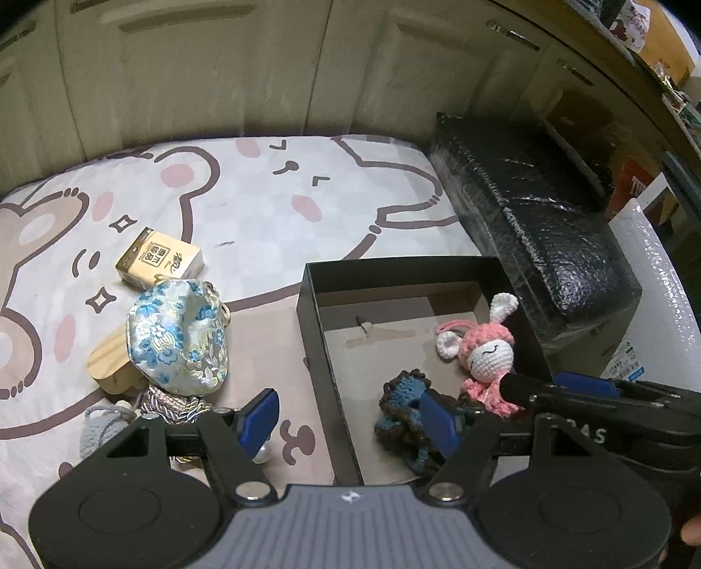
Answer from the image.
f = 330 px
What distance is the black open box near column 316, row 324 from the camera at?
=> It's about 9.1 inches away.
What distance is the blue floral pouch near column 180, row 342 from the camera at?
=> It's about 8.1 inches away.
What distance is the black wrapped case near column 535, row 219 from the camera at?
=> It's about 13.7 inches away.
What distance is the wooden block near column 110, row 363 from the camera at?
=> It's about 8.1 inches away.
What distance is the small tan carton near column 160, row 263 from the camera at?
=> It's about 10.3 inches away.
